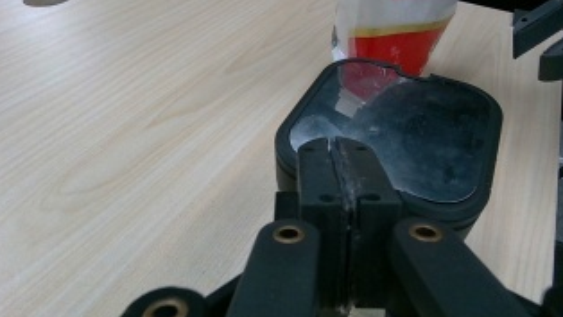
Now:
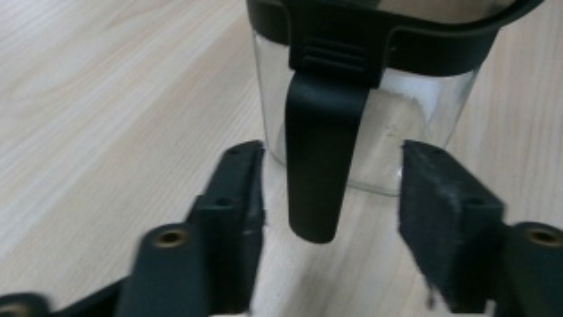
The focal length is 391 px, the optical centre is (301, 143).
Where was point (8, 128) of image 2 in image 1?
[56, 222]
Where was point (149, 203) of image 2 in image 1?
hidden
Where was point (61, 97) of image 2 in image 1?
[104, 195]
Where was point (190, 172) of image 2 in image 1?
[214, 282]
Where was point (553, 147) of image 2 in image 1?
[537, 284]
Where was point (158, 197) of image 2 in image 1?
hidden
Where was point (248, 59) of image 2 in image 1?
[270, 171]
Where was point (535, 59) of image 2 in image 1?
[525, 192]
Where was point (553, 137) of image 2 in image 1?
[537, 273]
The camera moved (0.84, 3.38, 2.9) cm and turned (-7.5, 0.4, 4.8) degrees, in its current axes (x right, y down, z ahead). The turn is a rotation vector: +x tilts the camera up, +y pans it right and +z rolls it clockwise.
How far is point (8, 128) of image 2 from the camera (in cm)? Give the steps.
Same point in image 1: (56, 222)
Lens distortion: small
With the camera's turn undone = (56, 222) rotated by (7.5, -0.4, -4.8) degrees = (63, 190)
Shift in y = 190 - 128 = 62 px
Pixels from centre = 190 - 143 = 47 px
Depth = (focal length · move down - pixels from centre · move ahead) / shift = (391 · 3.38 - 47 · 2.9) / 62 = (1321.58 - 136.3) / 62 = 1185.28 / 62 = 19.1 cm
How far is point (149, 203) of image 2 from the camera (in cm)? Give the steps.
Same point in image 1: hidden, so can't triangulate
Depth ≈ 16.1 cm
